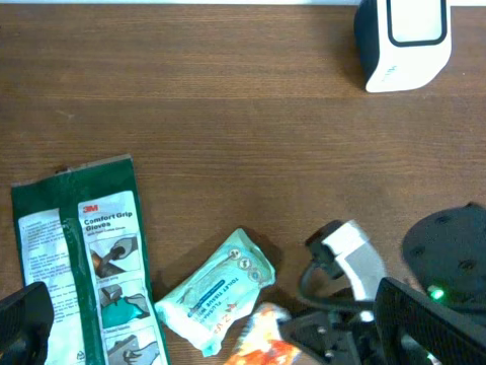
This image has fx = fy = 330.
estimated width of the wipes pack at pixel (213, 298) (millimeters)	62
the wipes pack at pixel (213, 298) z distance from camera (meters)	0.319
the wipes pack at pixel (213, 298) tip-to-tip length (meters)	0.115
